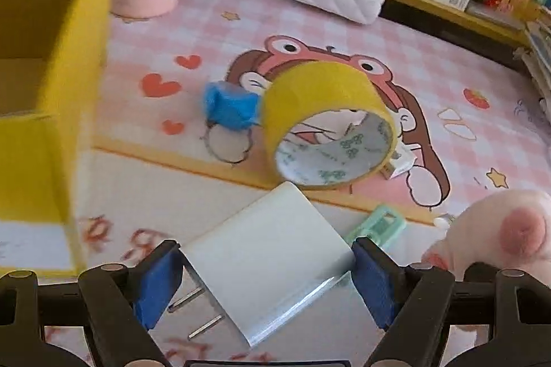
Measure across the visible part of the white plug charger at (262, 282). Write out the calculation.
Actual size ≈ 3.7 cm
Endpoints: (219, 225), (290, 319)
Size in the image = √((290 - 219)² + (319 - 225)²) = 118 px
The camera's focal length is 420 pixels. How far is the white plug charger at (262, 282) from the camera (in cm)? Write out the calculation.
Depth = focal length × actual size / size in the image = 420 × 3.7 / 118 = 13.2 cm
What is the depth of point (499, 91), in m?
0.503
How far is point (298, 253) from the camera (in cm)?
12.8
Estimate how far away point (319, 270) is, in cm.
12.6
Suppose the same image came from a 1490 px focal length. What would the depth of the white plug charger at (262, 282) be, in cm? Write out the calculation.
Depth = focal length × actual size / size in the image = 1490 × 3.7 / 118 = 46.7 cm
